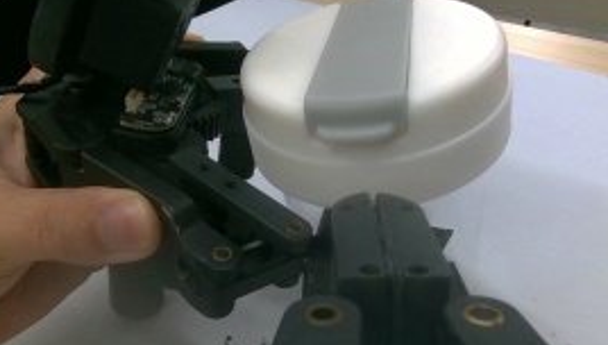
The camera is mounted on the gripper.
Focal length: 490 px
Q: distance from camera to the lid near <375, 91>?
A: 12.0 centimetres
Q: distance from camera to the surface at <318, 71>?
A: 13.6 centimetres
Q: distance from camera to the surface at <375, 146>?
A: 12.2 centimetres
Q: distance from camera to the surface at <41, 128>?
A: 14.1 centimetres
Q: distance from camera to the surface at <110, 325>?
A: 22.5 centimetres
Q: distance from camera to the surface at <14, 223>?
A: 13.3 centimetres
